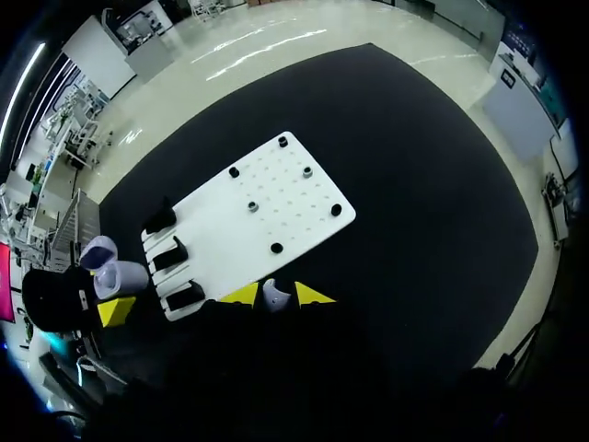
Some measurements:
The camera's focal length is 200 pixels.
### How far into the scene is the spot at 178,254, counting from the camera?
approximately 0.222 metres

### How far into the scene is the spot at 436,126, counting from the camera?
approximately 0.235 metres

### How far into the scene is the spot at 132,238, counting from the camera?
approximately 0.278 metres

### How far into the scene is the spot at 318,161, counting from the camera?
approximately 0.251 metres

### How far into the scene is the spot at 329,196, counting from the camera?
approximately 0.229 metres

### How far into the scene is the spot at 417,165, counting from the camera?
approximately 0.224 metres

